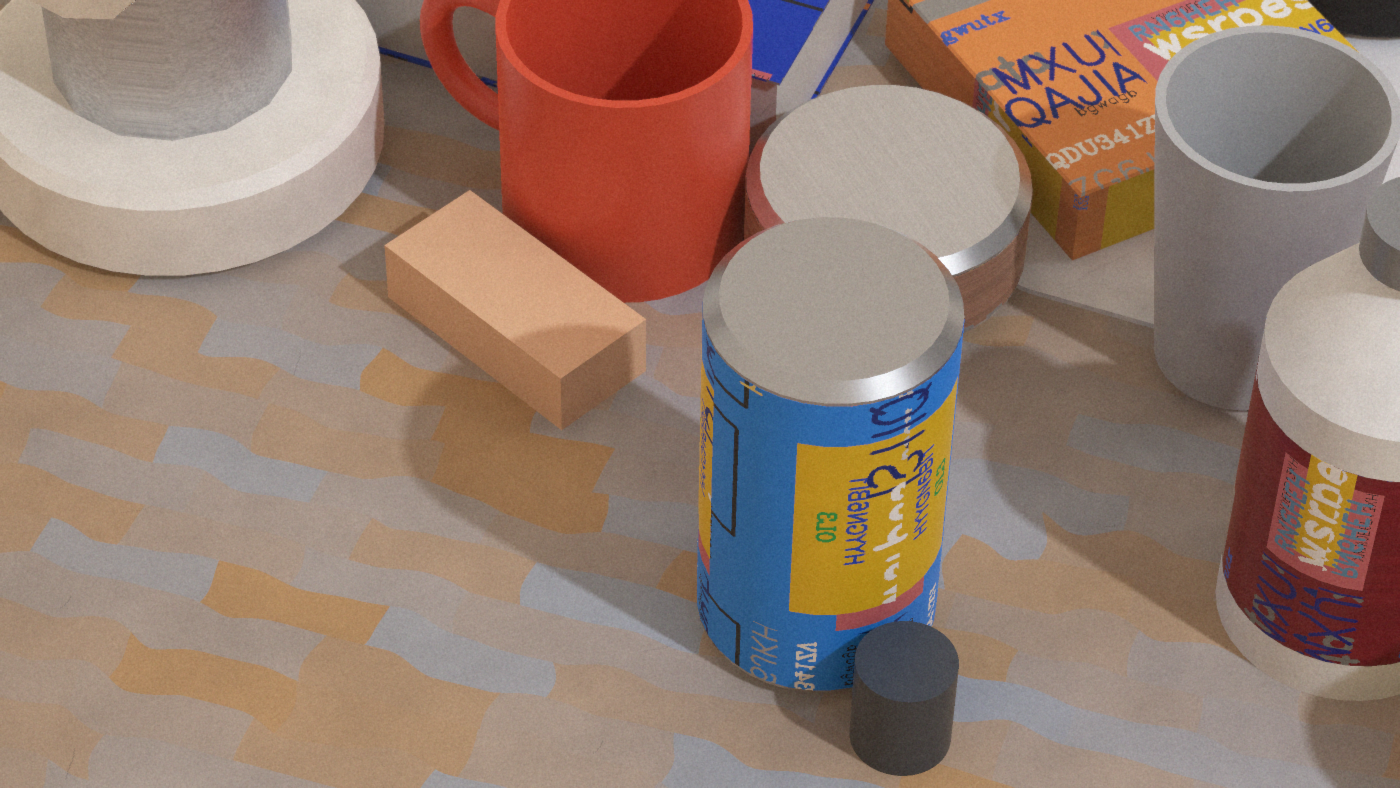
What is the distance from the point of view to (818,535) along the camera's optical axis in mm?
898

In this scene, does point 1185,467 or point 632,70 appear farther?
point 632,70

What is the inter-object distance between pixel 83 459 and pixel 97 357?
0.04 m

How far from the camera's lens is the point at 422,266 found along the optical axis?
40.53 inches

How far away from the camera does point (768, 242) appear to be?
895mm

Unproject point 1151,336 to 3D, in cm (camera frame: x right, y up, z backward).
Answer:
(13.4, 1.7, -104.5)

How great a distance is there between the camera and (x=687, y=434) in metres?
1.01

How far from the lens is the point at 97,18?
986mm

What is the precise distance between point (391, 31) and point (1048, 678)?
319 millimetres

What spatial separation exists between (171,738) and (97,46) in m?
0.21

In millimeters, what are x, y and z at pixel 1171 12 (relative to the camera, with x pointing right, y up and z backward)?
(148, 120, -1100)

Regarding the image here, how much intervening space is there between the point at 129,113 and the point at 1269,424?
356mm

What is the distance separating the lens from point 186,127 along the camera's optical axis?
1.04m

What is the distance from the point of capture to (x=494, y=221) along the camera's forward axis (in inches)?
41.06

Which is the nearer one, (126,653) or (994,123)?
(126,653)

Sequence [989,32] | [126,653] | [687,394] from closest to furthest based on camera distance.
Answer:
[126,653] → [687,394] → [989,32]

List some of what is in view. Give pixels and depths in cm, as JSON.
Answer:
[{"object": "block", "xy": [516, 309], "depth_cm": 101.8}, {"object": "cup", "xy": [1249, 225], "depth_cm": 95.7}]

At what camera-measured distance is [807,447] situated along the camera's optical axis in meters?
0.88
